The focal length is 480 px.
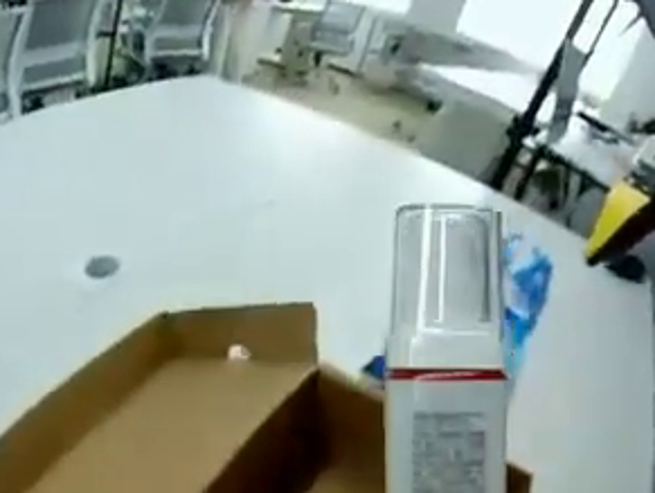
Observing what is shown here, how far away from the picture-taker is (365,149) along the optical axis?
37.05 inches

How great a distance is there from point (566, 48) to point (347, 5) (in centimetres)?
392.5

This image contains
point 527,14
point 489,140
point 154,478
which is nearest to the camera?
point 154,478

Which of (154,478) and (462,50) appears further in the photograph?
(462,50)

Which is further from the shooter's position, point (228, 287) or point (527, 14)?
point (527, 14)

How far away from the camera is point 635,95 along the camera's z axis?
11.253 feet

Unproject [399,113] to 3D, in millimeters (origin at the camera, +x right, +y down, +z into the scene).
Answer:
(599, -1208, 4149)

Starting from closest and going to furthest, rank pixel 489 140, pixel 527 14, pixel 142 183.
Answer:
pixel 142 183 → pixel 489 140 → pixel 527 14

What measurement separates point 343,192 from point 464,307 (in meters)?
0.657

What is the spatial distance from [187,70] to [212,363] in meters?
3.505

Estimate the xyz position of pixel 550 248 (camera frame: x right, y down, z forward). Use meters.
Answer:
(0.381, -0.004, 0.756)

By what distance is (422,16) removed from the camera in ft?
14.528

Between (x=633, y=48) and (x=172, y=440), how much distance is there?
4.517 meters

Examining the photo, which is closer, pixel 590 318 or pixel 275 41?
pixel 590 318

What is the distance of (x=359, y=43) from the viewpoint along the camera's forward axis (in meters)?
4.542

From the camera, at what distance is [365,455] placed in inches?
11.01

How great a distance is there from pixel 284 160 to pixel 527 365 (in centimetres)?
52.4

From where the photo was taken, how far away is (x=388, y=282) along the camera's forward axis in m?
0.561

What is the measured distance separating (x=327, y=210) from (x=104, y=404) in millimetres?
445

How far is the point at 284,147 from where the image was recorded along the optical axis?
2.842 feet

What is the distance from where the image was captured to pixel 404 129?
378.8 cm

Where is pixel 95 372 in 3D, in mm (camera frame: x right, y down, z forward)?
(-171, 80, 304)

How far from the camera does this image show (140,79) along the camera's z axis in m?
3.271
